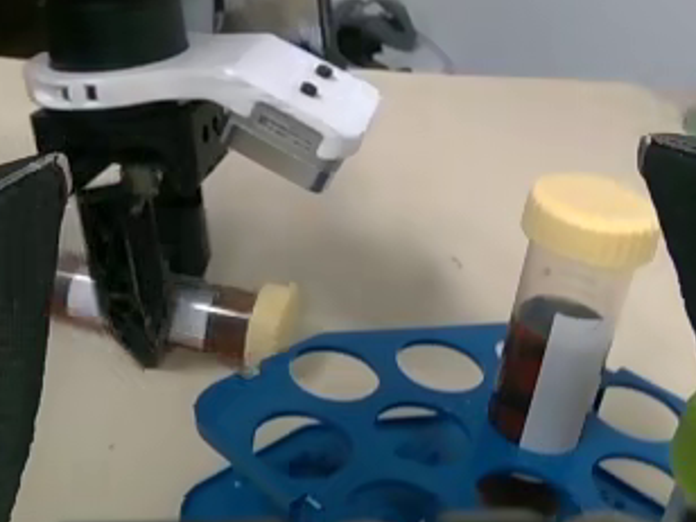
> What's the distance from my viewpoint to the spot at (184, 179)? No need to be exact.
0.30 metres
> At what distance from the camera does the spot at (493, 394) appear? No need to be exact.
0.27 metres
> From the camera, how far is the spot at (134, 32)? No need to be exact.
0.28 metres
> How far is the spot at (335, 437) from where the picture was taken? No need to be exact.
0.26 metres
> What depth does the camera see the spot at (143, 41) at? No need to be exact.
0.28 metres
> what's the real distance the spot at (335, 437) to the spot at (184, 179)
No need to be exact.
0.10 metres
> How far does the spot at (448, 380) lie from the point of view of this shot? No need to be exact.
0.31 metres
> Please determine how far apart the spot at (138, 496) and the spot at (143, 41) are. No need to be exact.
0.14 metres
